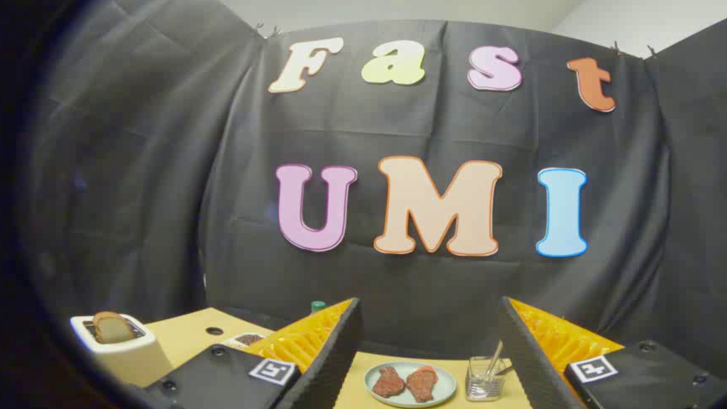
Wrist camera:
Checking: how far is point (x=504, y=93) from my camera right now? Answer: 28.6 inches
Say how far the pale blue plate near (x=409, y=384) is from point (x=208, y=160). Answer: 41.2 inches
distance camera the pale blue plate near (x=409, y=384) Answer: 19.0 inches
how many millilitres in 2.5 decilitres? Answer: 2.5 decilitres is 250 millilitres.
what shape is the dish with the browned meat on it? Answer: round
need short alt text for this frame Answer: Gripper facing a table of food and a lettered black backdrop
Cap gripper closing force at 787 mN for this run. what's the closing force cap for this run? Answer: 787 mN
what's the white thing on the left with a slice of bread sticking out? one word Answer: toaster
